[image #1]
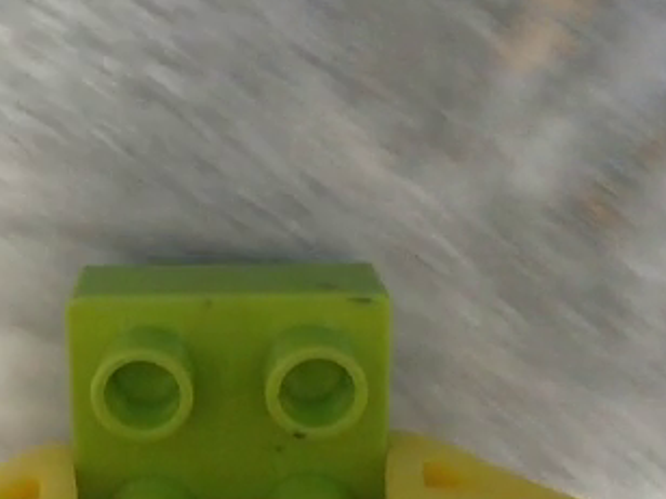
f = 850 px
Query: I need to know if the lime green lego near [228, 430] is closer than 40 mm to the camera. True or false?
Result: False.
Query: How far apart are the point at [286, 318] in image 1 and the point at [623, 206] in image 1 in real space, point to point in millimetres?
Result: Around 46 mm.
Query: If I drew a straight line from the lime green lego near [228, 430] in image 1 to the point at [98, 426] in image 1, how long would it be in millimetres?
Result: Around 12 mm.
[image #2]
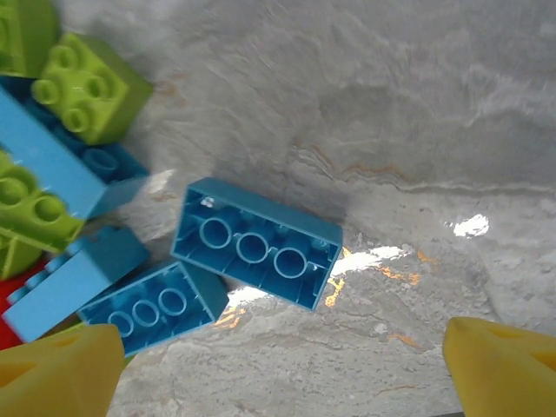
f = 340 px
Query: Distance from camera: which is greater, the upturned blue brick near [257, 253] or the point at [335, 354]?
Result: The point at [335, 354].
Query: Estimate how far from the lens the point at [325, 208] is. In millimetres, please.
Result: Around 147 mm.
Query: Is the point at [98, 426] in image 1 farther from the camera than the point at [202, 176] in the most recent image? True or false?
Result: False.
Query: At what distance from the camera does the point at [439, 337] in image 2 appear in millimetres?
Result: Around 153 mm.
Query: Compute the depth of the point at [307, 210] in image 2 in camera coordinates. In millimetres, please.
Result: Around 149 mm.
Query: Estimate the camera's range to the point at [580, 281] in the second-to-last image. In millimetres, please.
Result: Around 105 mm.
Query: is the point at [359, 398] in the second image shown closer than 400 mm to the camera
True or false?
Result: True.
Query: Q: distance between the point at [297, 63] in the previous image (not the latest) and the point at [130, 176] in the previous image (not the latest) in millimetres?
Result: Around 22 mm.
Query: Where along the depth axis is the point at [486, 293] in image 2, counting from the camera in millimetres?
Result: Around 143 mm.
